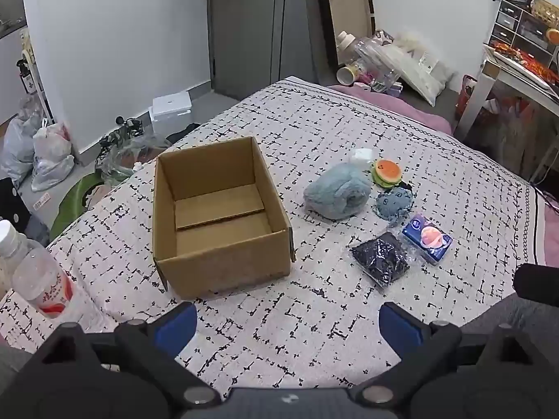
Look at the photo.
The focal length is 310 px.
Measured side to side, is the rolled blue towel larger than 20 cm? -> nope
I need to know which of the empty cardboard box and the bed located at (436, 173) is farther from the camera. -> bed
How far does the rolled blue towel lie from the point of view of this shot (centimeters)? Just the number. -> 41.6
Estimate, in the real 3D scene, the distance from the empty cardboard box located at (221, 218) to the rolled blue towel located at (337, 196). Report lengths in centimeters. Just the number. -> 17.3
